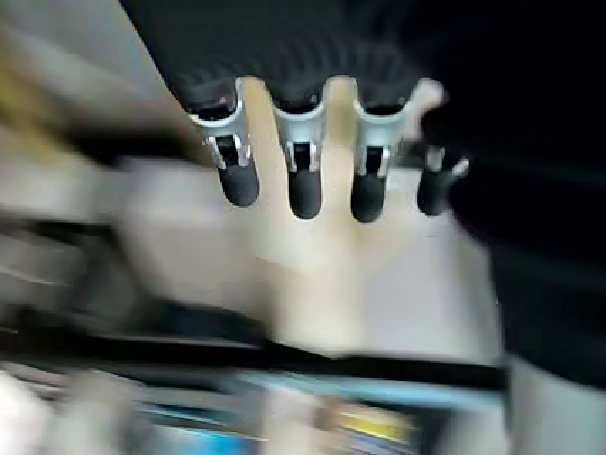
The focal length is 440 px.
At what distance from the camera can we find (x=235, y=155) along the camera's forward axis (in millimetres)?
183

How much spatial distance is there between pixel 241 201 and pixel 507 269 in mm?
178

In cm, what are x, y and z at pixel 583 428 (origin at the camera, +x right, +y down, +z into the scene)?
(5.3, 3.8, 7.3)

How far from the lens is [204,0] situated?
66 mm

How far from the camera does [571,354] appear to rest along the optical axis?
63mm

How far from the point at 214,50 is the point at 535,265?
0.06 m

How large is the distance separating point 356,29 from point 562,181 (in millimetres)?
31

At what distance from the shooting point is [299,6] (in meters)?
0.06

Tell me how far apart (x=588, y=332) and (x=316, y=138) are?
4.31 inches

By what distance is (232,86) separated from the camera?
0.341ft

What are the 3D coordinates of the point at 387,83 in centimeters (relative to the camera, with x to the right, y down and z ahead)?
(1.2, -2.0, 6.5)

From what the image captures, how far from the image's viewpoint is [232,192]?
21.7 cm

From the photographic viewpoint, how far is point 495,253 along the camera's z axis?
0.194 feet

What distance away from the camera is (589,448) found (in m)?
0.07

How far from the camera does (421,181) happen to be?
0.446 feet

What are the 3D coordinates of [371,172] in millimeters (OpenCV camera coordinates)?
(24, -18, 152)
